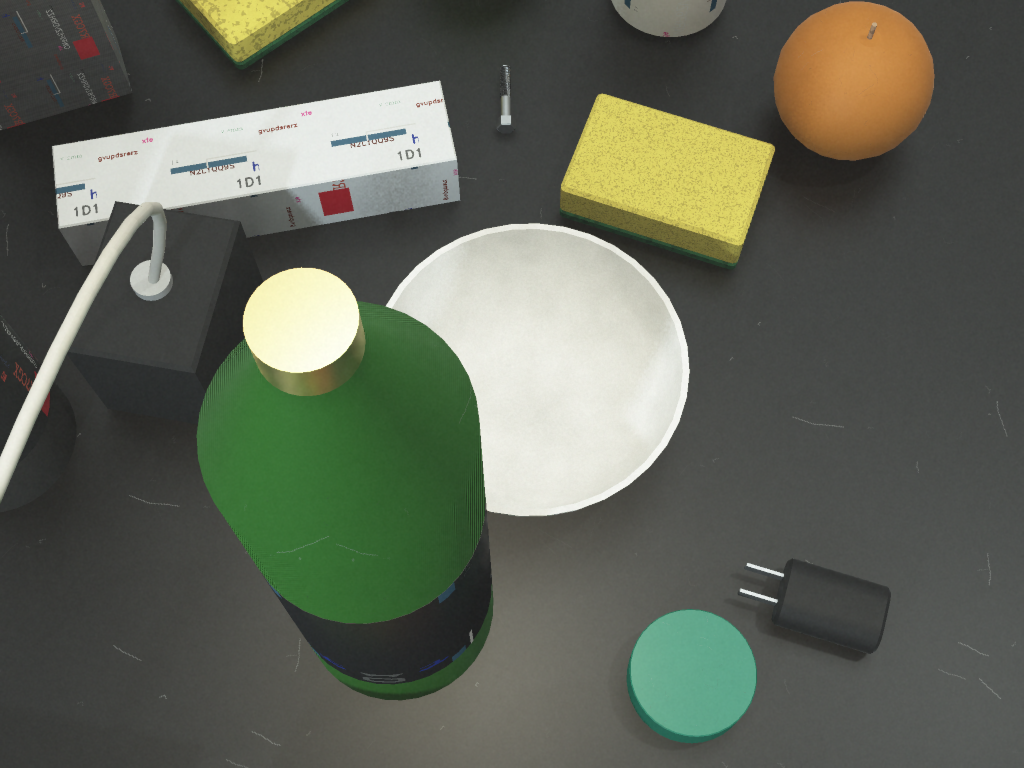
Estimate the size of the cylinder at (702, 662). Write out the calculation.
Real size ≈ 5.9 cm
Edge pixels: (648, 724), (734, 626)
Size in pixels = √((734 − 648)² + (724 − 626)²) = 130 px
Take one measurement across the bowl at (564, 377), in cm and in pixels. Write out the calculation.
Real size ≈ 14.2 cm
Edge pixels: (491, 228), (620, 489)
Size in pixels = √((620 − 491)² + (489 − 228)²) = 291 px
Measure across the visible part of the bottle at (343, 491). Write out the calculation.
Real size ≈ 8.5 cm
Edge pixels: (249, 554), (476, 403)
Size in pixels = √((476 − 249)² + (554 − 403)²) = 273 px
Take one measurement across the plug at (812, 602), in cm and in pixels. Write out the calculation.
Real size ≈ 3.1 cm
Edge pixels: (803, 633), (823, 567)
Size in pixels = √((823 − 803)² + (633 − 567)²) = 69 px
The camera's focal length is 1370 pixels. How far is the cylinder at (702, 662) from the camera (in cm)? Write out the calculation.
Depth = focal length × real size / size in pixels = 1370 × 5.9 / 130 = 62.2 cm
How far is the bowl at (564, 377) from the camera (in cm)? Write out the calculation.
Depth = focal length × real size / size in pixels = 1370 × 14.2 / 291 = 66.9 cm
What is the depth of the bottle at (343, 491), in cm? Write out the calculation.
Depth = focal length × real size / size in pixels = 1370 × 8.5 / 273 = 42.7 cm
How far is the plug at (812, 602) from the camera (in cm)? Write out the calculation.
Depth = focal length × real size / size in pixels = 1370 × 3.1 / 69 = 61.6 cm
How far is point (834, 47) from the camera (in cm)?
67.6
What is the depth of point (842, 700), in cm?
62.4
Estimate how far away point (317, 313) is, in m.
0.356
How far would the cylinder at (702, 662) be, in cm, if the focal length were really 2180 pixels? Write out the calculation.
Depth = focal length × real size / size in pixels = 2180 × 5.9 / 130 = 98.9 cm
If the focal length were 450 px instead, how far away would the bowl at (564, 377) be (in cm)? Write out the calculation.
Depth = focal length × real size / size in pixels = 450 × 14.2 / 291 = 22.0 cm
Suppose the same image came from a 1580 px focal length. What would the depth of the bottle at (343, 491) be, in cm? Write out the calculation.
Depth = focal length × real size / size in pixels = 1580 × 8.5 / 273 = 49.2 cm
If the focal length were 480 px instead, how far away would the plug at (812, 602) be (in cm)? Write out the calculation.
Depth = focal length × real size / size in pixels = 480 × 3.1 / 69 = 21.6 cm
